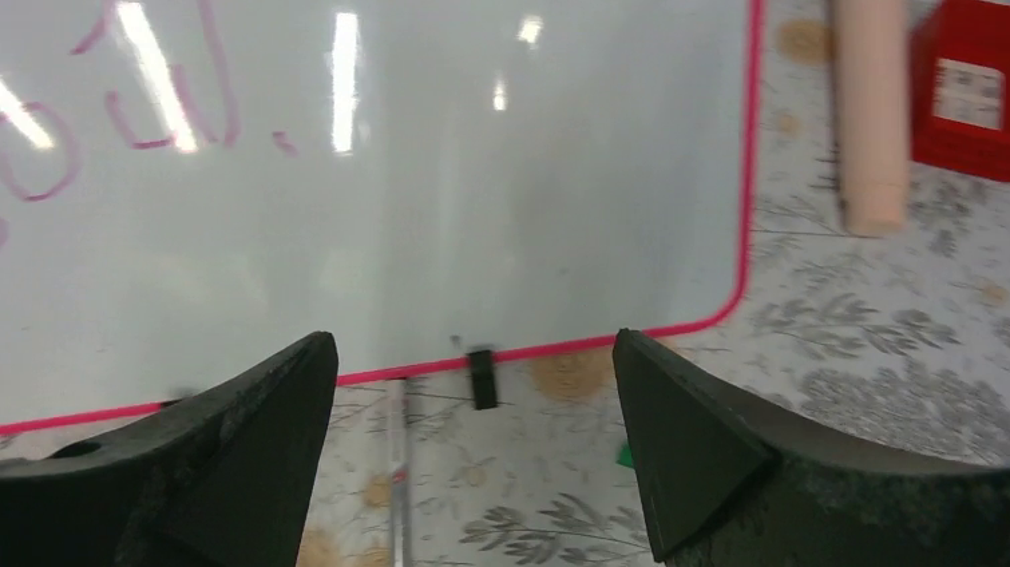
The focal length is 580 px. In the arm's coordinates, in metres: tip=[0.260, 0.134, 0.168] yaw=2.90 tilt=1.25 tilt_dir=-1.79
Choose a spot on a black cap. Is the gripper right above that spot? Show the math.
Black cap: at (482, 379)
Spot straight below the gripper: (499, 424)
Gap right in the image: about -0.008 m
Gap up in the image: about 0.019 m
Image right, in the arm's axes = (cos(yaw), sin(yaw)) = (cos(2.90), sin(2.90)) = (-0.971, 0.239)
Image up, in the arm's axes = (-sin(yaw), cos(yaw)) = (-0.239, -0.971)
Move = gap right * image right + gap up * image up = -0.008 * (-0.971, 0.239) + 0.019 * (-0.239, -0.971) = (0.003, -0.020) m
Goal = tip + move = (0.260, 0.134) + (0.003, -0.020) = (0.263, 0.114) m
Length of the move = sqrt(0.003^2 + (-0.020)^2) = 0.02022 m
Lined up (within 0.02 m)? 0.02022 >= 0.02, so no
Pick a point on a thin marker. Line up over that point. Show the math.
Thin marker: at (400, 482)
Spot straight below the gripper: (499, 424)
Gap right in the image: about -0.050 m
Gap up in the image: about -0.029 m
Image right, in the arm's axes = (cos(yaw), sin(yaw)) = (cos(2.90), sin(2.90)) = (-0.971, 0.239)
Image up, in the arm's axes = (-sin(yaw), cos(yaw)) = (-0.239, -0.971)
Move = gap right * image right + gap up * image up = -0.050 * (-0.971, 0.239) + (-0.029) * (-0.239, -0.971) = (0.055, 0.016) m
Goal = tip + move = (0.260, 0.134) + (0.055, 0.016) = (0.315, 0.150) m
Length of the move = sqrt(0.055^2 + 0.016^2) = 0.057 m
Lined up before the move (within 0.02 m)? 0.057 >= 0.02, so no
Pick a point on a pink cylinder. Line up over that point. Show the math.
Pink cylinder: at (870, 80)
Spot straight below the gripper: (499, 424)
Gap right in the image: about 0.215 m
Gap up in the image: about 0.185 m
Image right, in the arm's axes = (cos(yaw), sin(yaw)) = (cos(2.90), sin(2.90)) = (-0.971, 0.239)
Image up, in the arm's axes = (-sin(yaw), cos(yaw)) = (-0.239, -0.971)
Move = gap right * image right + gap up * image up = 0.215 * (-0.971, 0.239) + 0.185 * (-0.239, -0.971) = (-0.253, -0.128) m
Goal = tip + move = (0.260, 0.134) + (-0.253, -0.128) = (0.007, 0.006) m
Length of the move = sqrt((-0.253)^2 + (-0.128)^2) = 0.284 m
Lined up before the move (within 0.02 m)? 0.284 >= 0.02, so no
